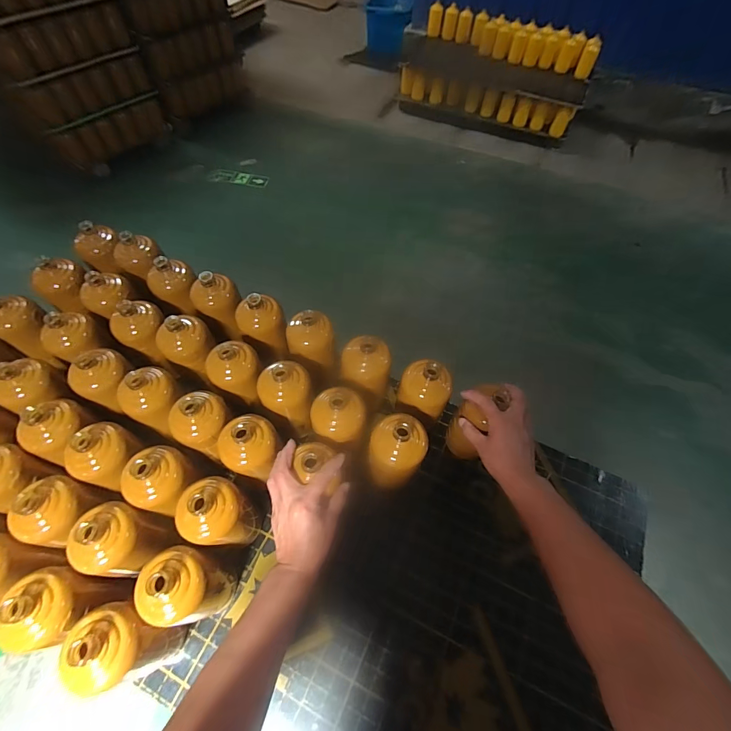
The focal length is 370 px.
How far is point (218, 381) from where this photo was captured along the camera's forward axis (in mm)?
590

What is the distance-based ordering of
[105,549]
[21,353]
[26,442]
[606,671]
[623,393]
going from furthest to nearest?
1. [623,393]
2. [21,353]
3. [26,442]
4. [105,549]
5. [606,671]

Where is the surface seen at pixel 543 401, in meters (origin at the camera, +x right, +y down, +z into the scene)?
(0.839, 0.169, 1.750)

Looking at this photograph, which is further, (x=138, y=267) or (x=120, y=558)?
(x=138, y=267)

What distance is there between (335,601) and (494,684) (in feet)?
0.80

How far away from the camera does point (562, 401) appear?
5.466 feet

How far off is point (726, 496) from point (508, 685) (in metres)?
1.41

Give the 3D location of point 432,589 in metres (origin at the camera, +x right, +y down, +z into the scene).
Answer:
(0.104, 0.346, 0.575)

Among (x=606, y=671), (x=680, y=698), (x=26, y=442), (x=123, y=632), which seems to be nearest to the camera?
(x=680, y=698)

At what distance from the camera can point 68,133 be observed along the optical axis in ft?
6.22

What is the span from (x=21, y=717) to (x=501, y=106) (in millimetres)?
3399

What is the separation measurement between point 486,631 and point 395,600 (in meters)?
0.14

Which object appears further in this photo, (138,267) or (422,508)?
(138,267)

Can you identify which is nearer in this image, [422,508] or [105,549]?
[105,549]

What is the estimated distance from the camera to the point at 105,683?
39.9cm

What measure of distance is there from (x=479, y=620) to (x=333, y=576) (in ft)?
0.75

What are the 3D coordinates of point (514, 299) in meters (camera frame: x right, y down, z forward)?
(0.673, -0.298, 1.672)

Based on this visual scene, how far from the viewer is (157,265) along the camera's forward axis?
25.72 inches

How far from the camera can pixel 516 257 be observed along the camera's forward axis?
5.659 feet

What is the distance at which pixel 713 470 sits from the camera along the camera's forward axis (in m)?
1.39

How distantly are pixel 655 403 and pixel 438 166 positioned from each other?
5.829 feet

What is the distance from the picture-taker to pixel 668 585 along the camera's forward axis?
4.327 feet

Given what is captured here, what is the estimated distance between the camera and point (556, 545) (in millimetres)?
398
